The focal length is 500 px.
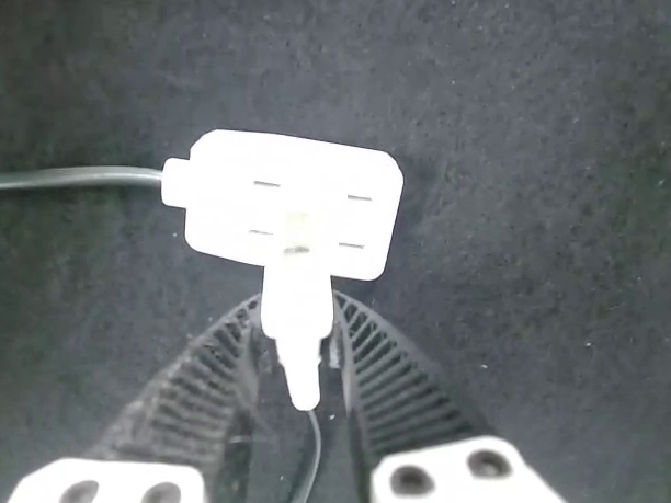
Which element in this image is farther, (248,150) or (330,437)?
(330,437)

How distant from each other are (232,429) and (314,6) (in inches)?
3.74

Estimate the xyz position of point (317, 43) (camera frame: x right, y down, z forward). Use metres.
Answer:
(-0.004, -0.050, 0.120)

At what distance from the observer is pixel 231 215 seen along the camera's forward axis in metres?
0.12

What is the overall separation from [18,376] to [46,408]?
12 mm

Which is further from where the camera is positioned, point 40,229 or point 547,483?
point 547,483

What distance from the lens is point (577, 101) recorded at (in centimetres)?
12.6

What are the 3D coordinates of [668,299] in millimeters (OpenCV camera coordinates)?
(93, 13, 141)

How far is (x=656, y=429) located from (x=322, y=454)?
100 millimetres

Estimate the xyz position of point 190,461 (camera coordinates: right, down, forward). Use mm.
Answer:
(-22, 33, 78)

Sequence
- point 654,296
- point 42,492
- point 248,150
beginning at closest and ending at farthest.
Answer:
point 42,492 → point 248,150 → point 654,296

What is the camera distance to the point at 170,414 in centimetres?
8.7

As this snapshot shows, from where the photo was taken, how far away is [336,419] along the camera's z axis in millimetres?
146

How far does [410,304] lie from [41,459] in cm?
11.7

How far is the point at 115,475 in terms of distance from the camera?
2.90 inches

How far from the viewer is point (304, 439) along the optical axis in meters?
0.15

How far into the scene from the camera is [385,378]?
0.10m

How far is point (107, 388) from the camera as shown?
0.14m

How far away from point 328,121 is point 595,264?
0.271 ft

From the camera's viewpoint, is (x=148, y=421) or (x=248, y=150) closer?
(x=148, y=421)

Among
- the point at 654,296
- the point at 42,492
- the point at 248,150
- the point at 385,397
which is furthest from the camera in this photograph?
the point at 654,296

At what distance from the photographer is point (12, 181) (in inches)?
4.93

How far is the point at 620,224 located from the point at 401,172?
6.1 centimetres
